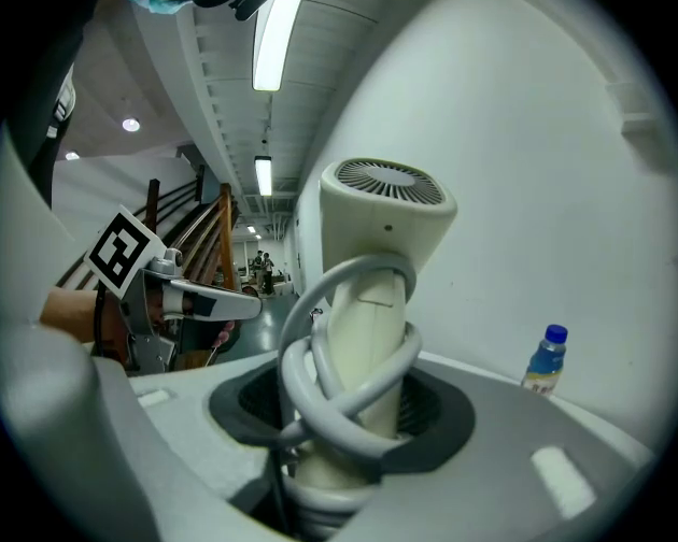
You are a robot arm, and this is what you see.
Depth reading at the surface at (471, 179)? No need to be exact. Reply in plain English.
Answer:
Looking through the camera, the surface at (471, 179) is about 13 in away.
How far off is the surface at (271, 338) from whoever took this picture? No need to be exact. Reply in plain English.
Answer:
Seen from the camera, the surface at (271, 338) lies at a depth of 85 in.
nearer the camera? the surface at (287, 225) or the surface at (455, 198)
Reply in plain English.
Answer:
Between the surface at (287, 225) and the surface at (455, 198), the one closer to the camera is the surface at (455, 198).
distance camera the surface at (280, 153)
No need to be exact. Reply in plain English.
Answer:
The z-distance from the camera to the surface at (280, 153) is 82 in.
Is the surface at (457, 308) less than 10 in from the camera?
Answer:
Nope.
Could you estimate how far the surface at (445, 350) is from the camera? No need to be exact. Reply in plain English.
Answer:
From the lens, the surface at (445, 350) is about 18 in away.
